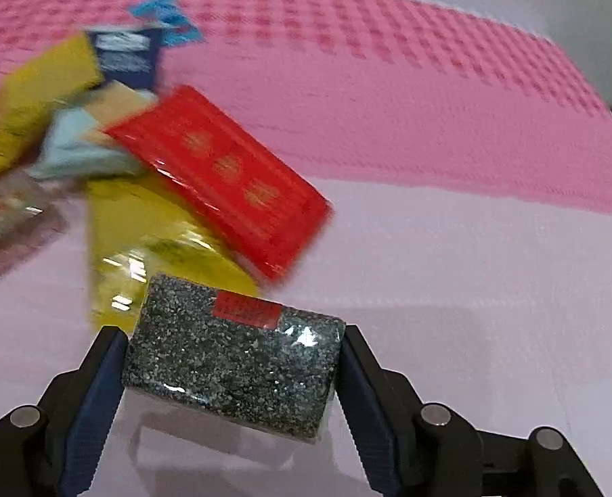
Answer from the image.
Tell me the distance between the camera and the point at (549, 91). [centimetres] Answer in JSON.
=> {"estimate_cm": 36.4}
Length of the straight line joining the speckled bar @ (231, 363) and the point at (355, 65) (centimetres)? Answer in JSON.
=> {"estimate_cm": 27.3}
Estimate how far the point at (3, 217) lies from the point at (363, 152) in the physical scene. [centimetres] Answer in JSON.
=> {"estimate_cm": 20.7}
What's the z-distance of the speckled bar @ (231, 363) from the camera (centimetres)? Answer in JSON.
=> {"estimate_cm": 10.6}
